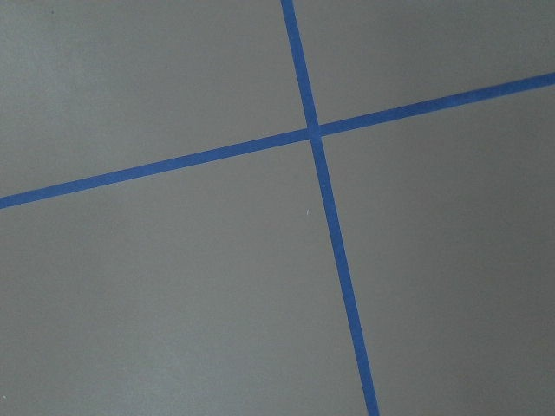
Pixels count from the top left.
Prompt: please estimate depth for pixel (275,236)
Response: about 0.361 m

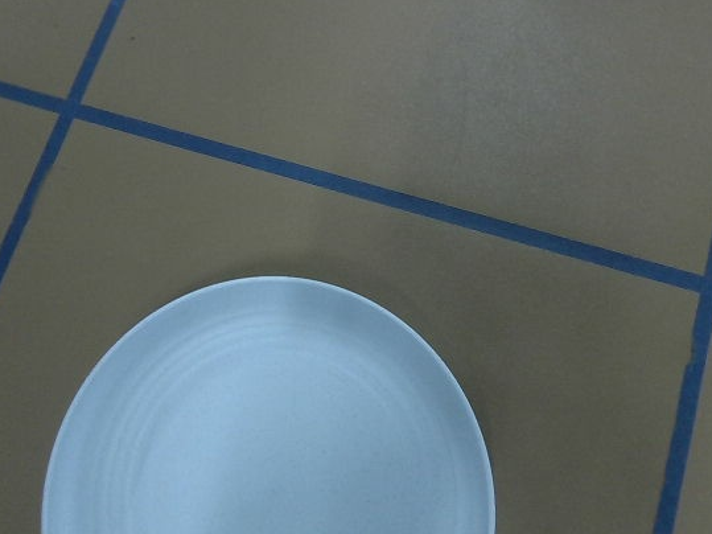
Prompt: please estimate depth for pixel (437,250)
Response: about 0.358 m

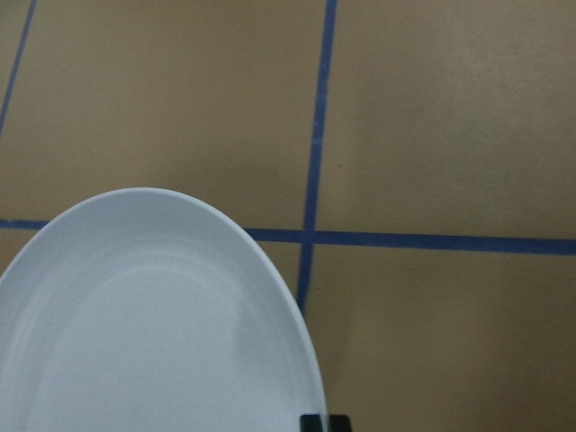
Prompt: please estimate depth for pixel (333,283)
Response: about 0.305 m

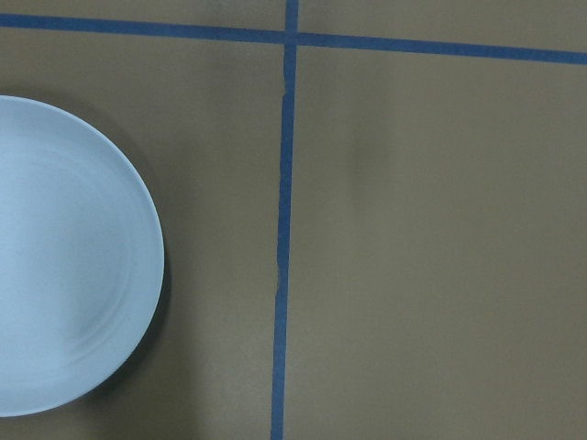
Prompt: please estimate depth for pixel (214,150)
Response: about 0.337 m

